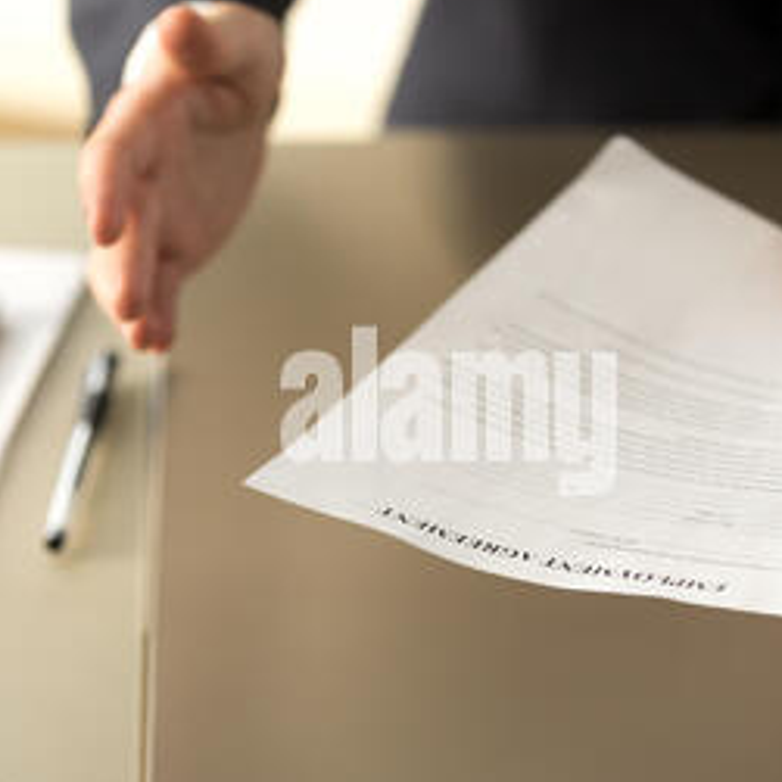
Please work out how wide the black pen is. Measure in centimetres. 0.9
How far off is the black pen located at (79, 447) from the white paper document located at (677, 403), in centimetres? 24.4
